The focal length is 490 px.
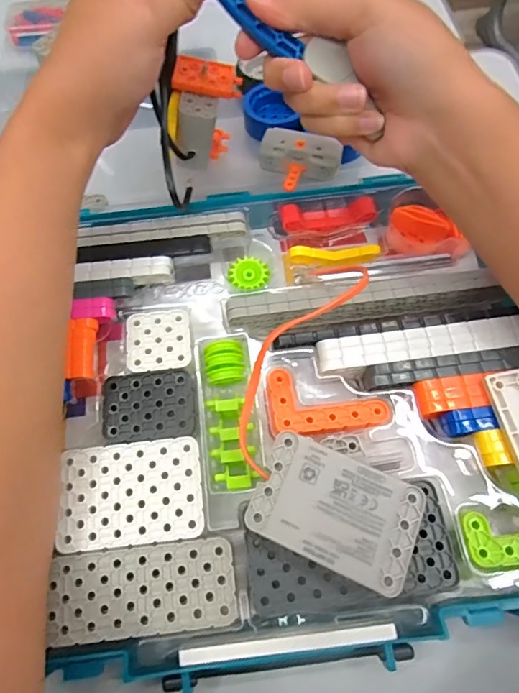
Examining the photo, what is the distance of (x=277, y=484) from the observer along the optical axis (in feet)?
0.800

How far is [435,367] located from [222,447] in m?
0.128

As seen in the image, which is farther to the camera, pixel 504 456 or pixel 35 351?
pixel 504 456

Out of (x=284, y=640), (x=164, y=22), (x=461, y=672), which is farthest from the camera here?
(x=461, y=672)

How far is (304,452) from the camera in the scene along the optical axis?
0.249 metres

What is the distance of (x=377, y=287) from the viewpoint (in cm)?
30.0

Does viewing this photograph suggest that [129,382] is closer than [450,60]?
No

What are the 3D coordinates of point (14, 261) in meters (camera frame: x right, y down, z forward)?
(-0.111, -0.038, 0.214)

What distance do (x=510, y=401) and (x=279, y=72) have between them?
0.210 meters

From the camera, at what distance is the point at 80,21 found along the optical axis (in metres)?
0.207

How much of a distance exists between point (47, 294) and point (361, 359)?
0.173 metres

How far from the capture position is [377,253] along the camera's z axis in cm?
31.4

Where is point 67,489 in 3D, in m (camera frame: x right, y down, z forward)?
(-0.102, 0.075, 0.260)

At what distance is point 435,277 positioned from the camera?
0.305m

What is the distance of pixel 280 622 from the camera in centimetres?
24.6

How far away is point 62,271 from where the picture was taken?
23.8cm

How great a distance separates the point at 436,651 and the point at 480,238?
217 millimetres

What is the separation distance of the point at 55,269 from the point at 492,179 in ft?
0.710

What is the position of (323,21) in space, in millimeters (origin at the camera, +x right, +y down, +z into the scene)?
(30, -152, 221)

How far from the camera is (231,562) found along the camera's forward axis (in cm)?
24.9

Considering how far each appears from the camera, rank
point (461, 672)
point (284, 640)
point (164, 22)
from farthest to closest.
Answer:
1. point (461, 672)
2. point (284, 640)
3. point (164, 22)

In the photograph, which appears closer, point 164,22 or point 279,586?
point 164,22

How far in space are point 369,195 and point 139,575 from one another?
263 mm
